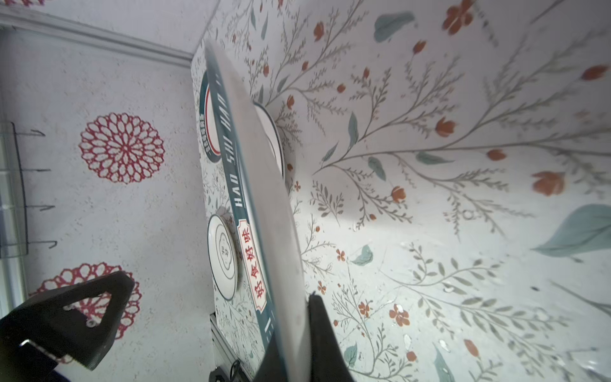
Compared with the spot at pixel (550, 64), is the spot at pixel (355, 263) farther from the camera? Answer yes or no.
Yes.
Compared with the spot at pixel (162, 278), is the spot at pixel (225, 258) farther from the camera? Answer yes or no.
No.
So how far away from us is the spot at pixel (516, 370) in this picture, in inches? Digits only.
4.8
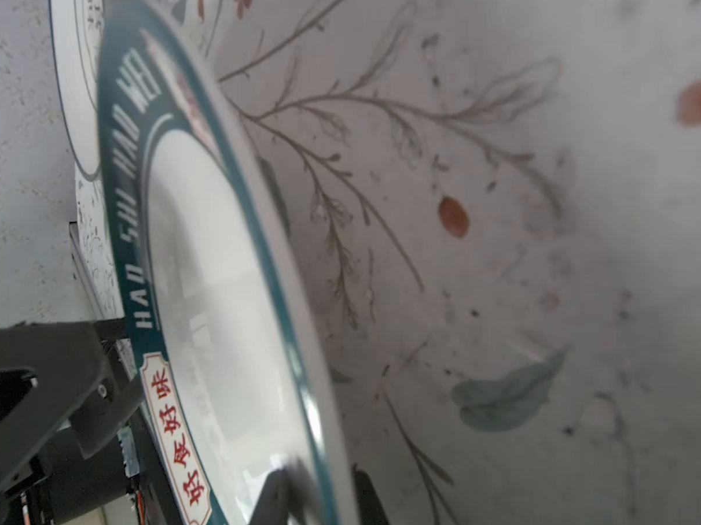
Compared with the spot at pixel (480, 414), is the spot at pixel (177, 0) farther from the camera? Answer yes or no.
Yes.
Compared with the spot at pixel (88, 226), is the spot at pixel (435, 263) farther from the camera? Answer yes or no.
No.
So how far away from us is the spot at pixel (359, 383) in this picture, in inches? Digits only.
4.0
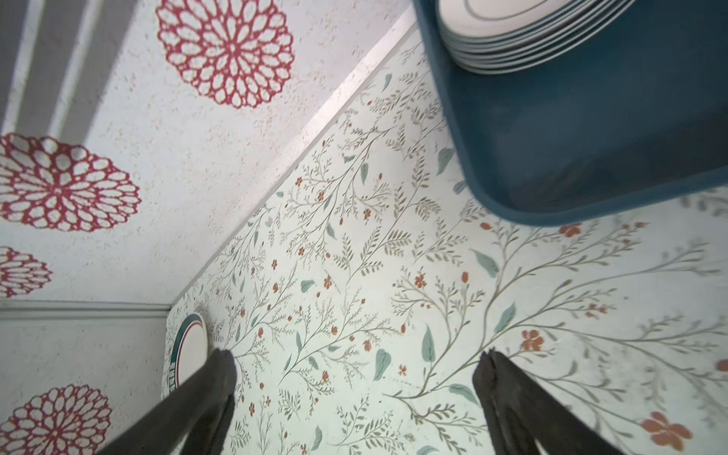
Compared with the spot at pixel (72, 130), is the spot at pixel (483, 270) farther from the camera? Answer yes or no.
No.
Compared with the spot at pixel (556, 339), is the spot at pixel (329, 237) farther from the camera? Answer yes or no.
Yes.
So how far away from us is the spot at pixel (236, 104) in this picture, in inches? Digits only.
16.5
